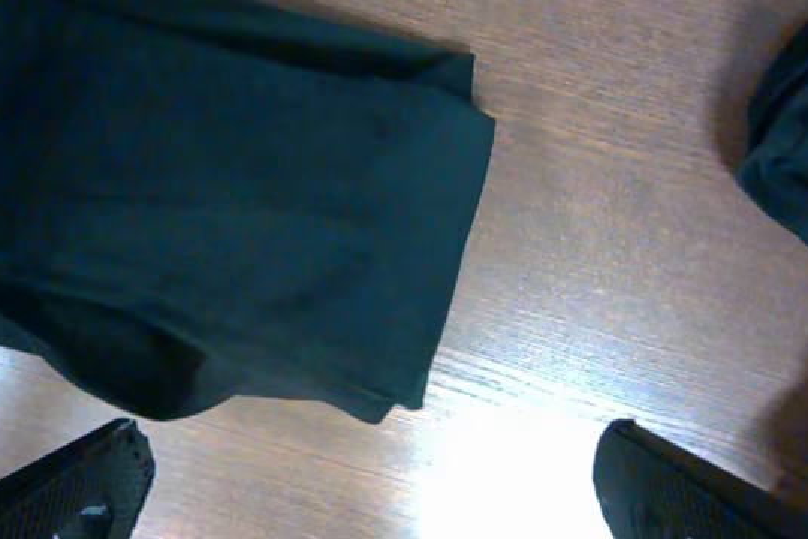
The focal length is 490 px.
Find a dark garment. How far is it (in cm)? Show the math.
Location: (798, 166)
Edge pixels: (796, 35), (796, 234)
Apparent size = 234 − 35 = 199 px
Physical size ≈ 11.0 cm
Distance = focal length × physical size ÷ apparent size = 490 × 11.0 ÷ 199 = 27.1 cm
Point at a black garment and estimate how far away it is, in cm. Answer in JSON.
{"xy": [192, 166], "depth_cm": 30.8}
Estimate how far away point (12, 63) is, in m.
0.304
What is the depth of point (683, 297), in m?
0.302
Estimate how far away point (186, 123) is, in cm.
30.4
